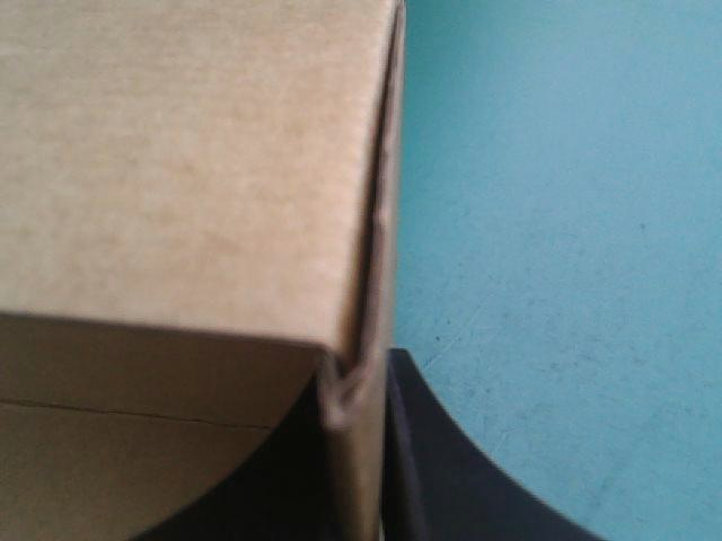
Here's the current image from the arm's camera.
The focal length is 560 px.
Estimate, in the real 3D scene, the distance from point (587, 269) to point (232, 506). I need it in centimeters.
Roughly 23.8 cm
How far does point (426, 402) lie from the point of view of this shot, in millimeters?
Roughly 95 mm
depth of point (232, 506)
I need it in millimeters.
Roughly 65 mm
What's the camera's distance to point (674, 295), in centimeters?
Roughly 25.9 cm
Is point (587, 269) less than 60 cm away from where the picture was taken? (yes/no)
Yes
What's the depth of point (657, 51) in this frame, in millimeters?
Roughly 328 mm
